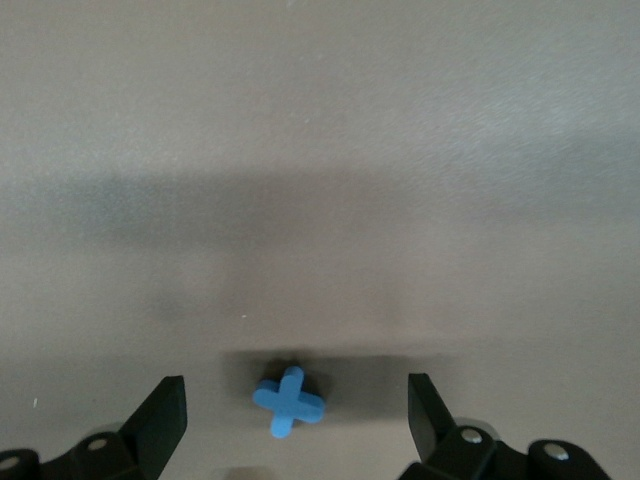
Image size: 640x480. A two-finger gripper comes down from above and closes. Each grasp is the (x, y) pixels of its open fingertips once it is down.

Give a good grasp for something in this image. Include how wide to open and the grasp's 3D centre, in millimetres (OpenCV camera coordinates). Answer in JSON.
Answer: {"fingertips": [[284, 460], [290, 334]], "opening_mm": 60, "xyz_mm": [-15, 68, 166]}

